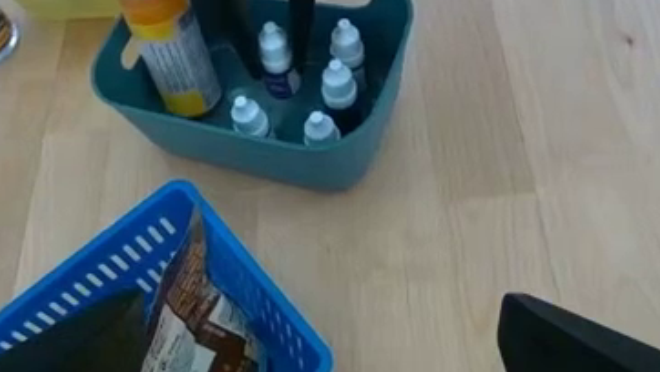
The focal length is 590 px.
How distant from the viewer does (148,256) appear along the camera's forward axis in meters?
0.276

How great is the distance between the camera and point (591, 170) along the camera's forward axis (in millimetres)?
307

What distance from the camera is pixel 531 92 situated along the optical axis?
0.332m

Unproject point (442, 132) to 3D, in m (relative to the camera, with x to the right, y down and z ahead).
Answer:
(0.059, -0.028, 0.327)

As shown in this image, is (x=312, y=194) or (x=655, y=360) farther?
(x=312, y=194)

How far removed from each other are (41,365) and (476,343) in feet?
0.762

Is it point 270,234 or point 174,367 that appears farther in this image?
point 270,234

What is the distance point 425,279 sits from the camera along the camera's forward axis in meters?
0.289

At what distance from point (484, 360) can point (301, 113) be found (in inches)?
6.39

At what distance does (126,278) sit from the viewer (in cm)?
27.6

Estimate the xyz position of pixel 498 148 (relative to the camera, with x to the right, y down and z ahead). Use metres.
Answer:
(0.086, -0.019, 0.318)

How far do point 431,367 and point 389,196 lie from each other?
9.0 cm

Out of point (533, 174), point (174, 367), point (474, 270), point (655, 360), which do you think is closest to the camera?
point (655, 360)

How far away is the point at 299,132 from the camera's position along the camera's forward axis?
332 millimetres

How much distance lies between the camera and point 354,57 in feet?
1.024

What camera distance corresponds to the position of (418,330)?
277 millimetres

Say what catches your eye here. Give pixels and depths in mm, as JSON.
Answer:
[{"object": "yellow-orange label", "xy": [155, 42], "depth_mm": 298}]

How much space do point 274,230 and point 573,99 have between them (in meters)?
0.172
